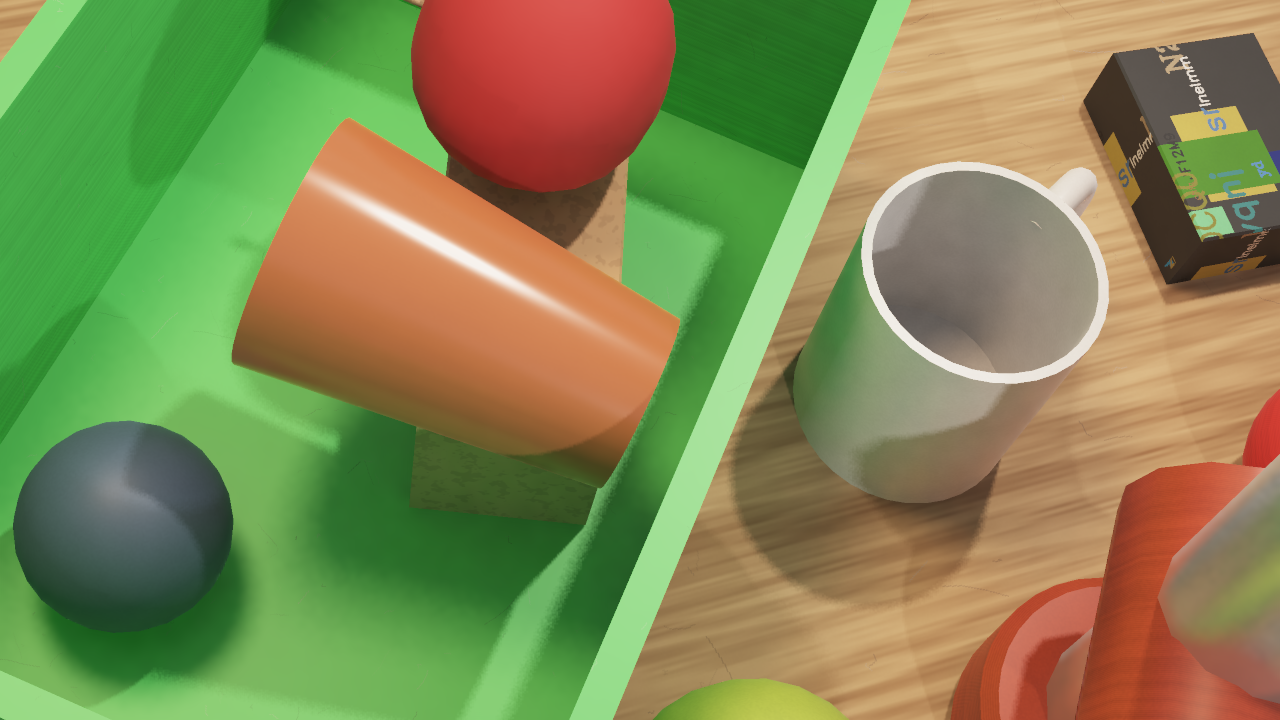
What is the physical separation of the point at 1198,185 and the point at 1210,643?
9.10 inches

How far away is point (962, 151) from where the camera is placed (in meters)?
0.616

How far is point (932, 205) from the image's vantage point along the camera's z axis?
0.523 metres

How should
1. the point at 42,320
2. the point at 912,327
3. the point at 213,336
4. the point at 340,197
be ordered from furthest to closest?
the point at 912,327
the point at 213,336
the point at 42,320
the point at 340,197

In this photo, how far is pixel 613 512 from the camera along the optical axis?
530mm

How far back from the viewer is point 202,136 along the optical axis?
1.865 feet

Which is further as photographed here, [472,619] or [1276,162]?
[1276,162]

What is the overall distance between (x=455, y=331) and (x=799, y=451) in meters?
0.164

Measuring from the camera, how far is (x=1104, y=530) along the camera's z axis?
55.6 centimetres

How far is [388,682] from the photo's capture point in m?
0.496

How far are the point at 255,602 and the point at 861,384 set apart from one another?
18.3 cm

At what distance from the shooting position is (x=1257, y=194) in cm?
58.9

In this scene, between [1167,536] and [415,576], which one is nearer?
[1167,536]

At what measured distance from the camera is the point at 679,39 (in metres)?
0.567

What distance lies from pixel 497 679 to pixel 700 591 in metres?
0.067

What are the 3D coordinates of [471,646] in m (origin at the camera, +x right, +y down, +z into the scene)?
(-0.048, 0.082, 0.504)

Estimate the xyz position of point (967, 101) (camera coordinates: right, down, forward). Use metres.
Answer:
(0.116, -0.092, 0.626)
